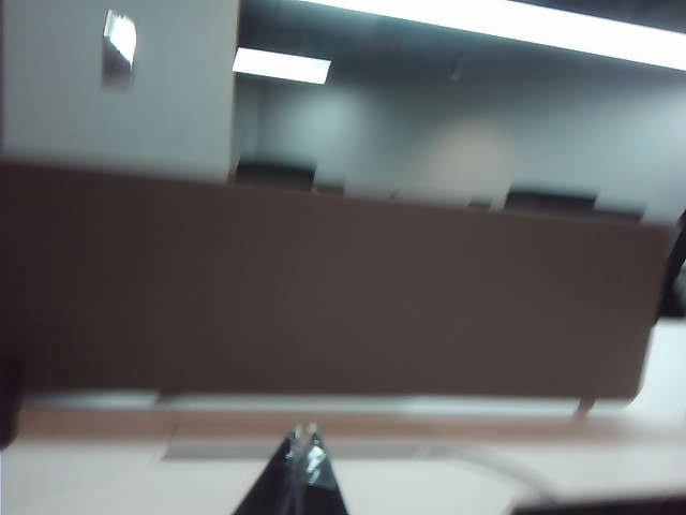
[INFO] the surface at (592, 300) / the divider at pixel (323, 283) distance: 0.421 m
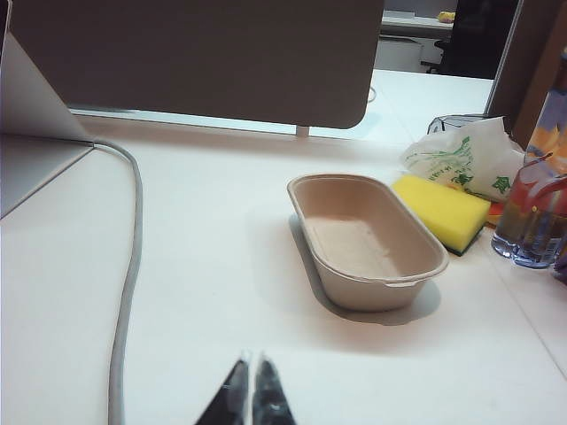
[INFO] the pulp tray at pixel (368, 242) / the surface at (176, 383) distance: 0.228 m
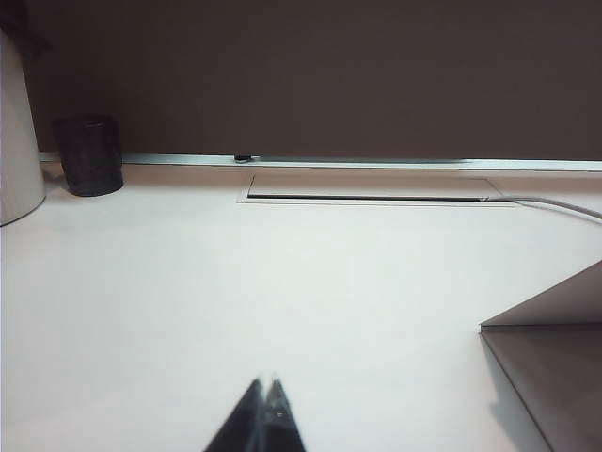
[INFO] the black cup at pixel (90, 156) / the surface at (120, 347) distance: 0.359 m
